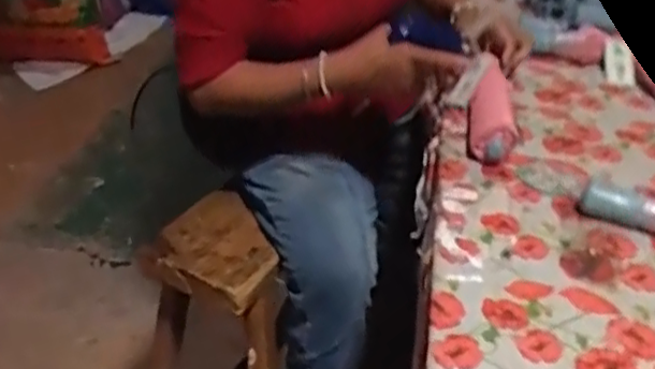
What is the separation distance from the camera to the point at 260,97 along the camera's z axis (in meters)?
0.896

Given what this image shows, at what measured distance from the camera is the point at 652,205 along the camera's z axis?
2.318 feet

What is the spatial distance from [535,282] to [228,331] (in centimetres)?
93.9

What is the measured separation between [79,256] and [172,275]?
84.5 cm

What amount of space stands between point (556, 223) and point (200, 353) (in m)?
0.963

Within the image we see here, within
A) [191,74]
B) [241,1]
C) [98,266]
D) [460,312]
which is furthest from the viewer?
[98,266]

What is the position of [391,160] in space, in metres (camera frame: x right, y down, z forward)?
(0.096, -0.036, 1.057)

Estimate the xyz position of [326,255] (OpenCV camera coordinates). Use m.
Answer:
(-0.001, 0.098, 0.961)

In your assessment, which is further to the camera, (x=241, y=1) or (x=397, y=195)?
(x=397, y=195)

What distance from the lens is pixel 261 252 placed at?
3.254 ft

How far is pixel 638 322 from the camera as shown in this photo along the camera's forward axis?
61.7 centimetres

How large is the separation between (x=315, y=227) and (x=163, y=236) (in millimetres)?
227

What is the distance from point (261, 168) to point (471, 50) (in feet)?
1.108

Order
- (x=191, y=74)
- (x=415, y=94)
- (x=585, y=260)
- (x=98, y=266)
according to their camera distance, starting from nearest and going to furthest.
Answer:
(x=585, y=260) < (x=191, y=74) < (x=415, y=94) < (x=98, y=266)

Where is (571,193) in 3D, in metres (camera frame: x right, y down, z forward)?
(0.261, 0.010, 0.750)

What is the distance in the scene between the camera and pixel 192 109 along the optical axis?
940 mm

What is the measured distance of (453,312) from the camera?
2.000ft

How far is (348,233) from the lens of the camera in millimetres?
981

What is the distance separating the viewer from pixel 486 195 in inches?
29.84

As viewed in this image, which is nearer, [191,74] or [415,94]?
[191,74]

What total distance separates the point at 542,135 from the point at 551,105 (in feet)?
0.275

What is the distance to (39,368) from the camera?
1.390 metres

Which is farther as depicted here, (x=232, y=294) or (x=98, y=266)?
(x=98, y=266)
